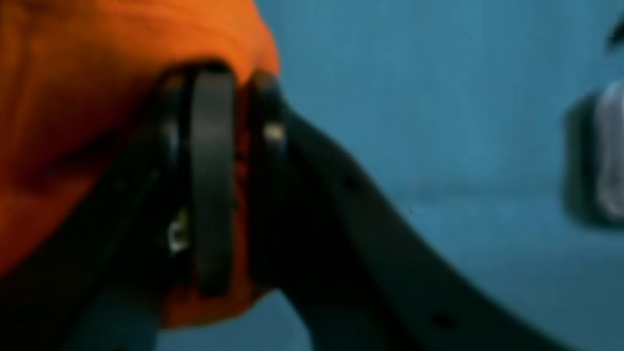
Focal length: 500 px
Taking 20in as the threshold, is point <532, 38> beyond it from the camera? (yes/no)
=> No.
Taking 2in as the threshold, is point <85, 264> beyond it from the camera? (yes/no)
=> Yes.
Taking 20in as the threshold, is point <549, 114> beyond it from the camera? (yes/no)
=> No.
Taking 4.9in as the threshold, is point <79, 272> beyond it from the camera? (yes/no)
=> No.
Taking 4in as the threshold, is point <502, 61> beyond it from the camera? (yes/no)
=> Yes.
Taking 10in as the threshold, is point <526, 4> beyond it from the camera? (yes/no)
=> No.
